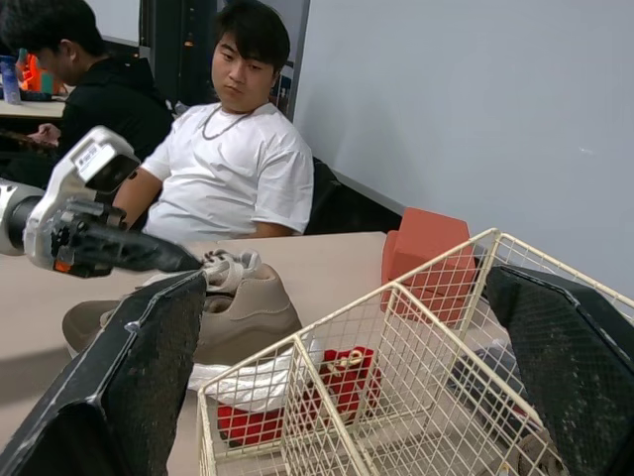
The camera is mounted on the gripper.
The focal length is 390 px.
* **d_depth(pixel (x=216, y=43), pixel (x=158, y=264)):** 61 cm.
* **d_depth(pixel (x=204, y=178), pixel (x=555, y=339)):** 88 cm.
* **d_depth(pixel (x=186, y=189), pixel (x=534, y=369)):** 89 cm.
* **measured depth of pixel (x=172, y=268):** 29 cm.
